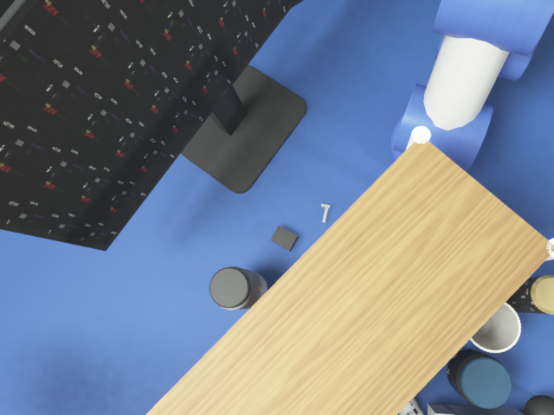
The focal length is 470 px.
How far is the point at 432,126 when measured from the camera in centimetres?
70.3

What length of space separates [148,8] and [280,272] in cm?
49.1

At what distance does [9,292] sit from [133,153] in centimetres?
48.4

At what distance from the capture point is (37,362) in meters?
0.876

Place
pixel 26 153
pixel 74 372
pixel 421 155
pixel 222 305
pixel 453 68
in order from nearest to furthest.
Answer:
pixel 26 153
pixel 421 155
pixel 453 68
pixel 222 305
pixel 74 372

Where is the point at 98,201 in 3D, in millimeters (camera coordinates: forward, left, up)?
(638, 241, 9)

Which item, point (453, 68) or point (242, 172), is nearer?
point (453, 68)

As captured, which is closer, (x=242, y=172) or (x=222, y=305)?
(x=222, y=305)

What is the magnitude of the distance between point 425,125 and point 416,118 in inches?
0.68

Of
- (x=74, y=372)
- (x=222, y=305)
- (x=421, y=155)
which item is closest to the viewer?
(x=421, y=155)

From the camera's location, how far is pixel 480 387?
667 mm

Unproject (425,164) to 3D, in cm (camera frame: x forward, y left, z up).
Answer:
(52.9, -16.6, 4.8)

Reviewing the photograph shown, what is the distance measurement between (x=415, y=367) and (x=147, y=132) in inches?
17.37

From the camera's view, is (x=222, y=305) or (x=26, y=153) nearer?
(x=26, y=153)

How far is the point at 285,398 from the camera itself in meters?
0.504

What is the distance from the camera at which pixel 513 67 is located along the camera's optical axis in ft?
2.127

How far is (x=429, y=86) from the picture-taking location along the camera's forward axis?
68.4 cm

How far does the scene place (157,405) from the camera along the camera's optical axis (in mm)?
523

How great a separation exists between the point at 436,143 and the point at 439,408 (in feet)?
1.327

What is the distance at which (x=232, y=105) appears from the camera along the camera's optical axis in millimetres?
823

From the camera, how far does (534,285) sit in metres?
0.650

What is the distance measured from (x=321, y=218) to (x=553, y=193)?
0.391m

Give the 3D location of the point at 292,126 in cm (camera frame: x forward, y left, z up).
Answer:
(87.9, -2.8, 15.0)
